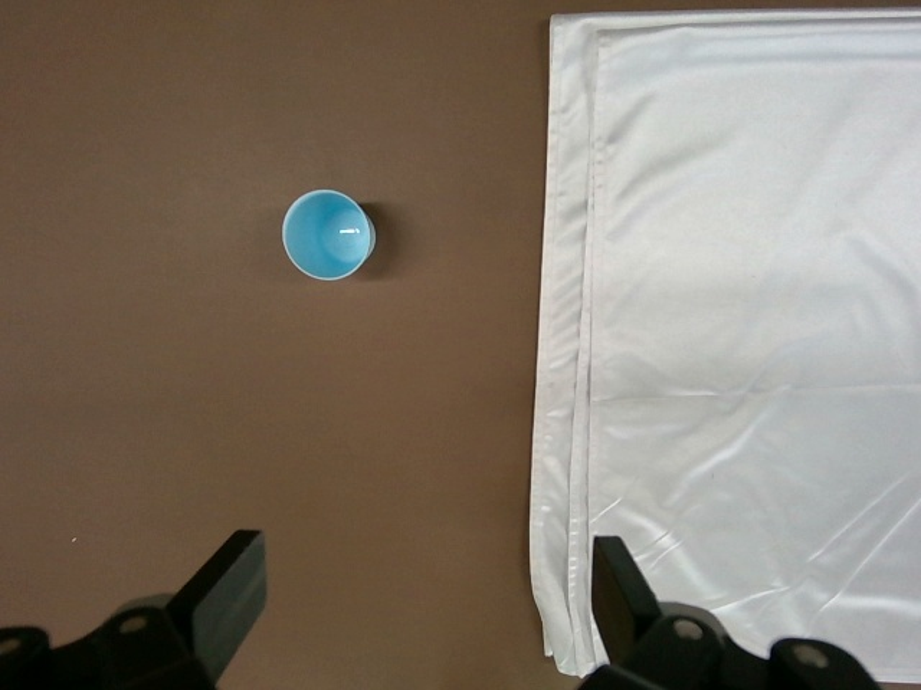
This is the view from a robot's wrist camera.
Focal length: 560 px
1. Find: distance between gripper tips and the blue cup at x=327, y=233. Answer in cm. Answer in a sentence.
The distance separating the blue cup at x=327, y=233 from the fingertips is 44.7 centimetres.
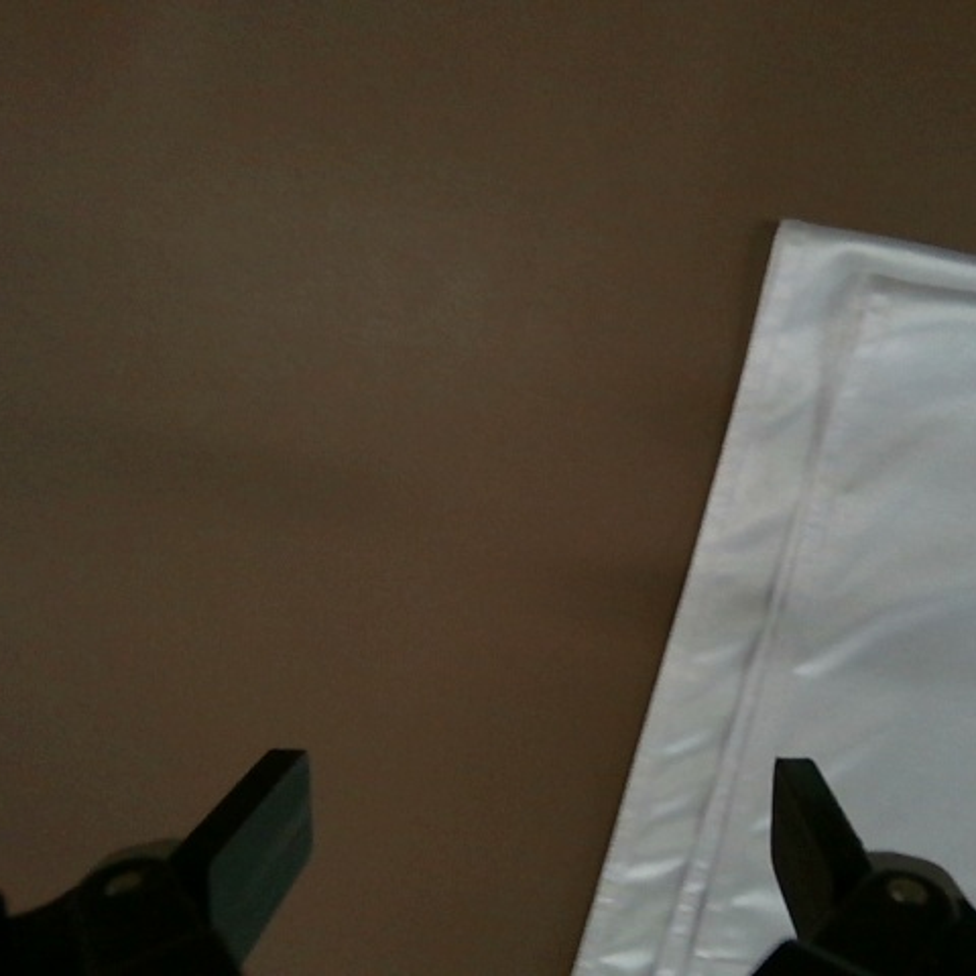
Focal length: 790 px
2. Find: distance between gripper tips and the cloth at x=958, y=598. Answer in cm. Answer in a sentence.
The distance separating the cloth at x=958, y=598 from the fingertips is 27.9 centimetres.
